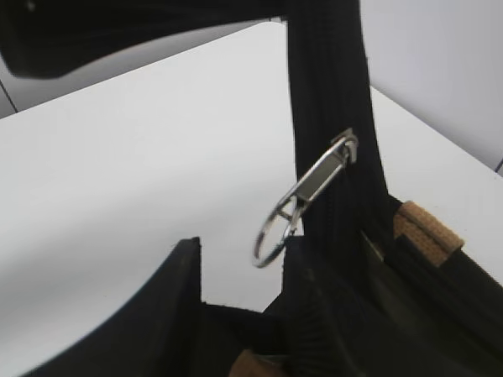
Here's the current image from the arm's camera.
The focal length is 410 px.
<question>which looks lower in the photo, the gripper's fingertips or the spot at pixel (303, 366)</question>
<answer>The spot at pixel (303, 366)</answer>
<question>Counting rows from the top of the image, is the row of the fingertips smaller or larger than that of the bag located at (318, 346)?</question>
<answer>Smaller</answer>
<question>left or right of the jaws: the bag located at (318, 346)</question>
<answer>Right</answer>
